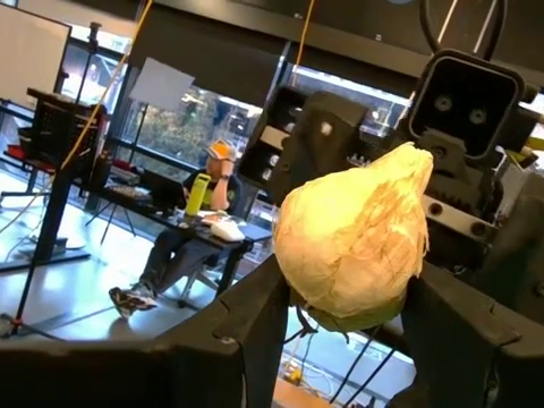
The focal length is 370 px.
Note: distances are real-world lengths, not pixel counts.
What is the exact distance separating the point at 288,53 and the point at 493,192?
309.1 centimetres

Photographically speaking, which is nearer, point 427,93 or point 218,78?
point 427,93

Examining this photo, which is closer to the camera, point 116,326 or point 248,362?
point 248,362

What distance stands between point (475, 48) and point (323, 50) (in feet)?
3.689

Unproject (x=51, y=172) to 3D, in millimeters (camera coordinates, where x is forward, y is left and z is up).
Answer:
(1993, 1118, 159)

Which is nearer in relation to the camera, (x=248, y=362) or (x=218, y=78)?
(x=248, y=362)

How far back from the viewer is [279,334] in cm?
8.5

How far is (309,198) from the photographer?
0.091 metres

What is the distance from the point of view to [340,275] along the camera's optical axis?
0.083m

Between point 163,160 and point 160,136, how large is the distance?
0.735 ft

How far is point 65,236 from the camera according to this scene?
3.028 meters

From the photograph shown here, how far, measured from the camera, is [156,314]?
2497 millimetres

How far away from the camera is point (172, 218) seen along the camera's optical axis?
202.5 cm

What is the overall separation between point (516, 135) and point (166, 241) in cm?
250.3

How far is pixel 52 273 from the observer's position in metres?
2.579

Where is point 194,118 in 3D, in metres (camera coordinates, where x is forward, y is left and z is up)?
(3.390, 0.685, 0.768)

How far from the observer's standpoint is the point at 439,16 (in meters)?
2.513

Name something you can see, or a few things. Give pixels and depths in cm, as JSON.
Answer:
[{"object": "garlic", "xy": [355, 237], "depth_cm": 8.3}]
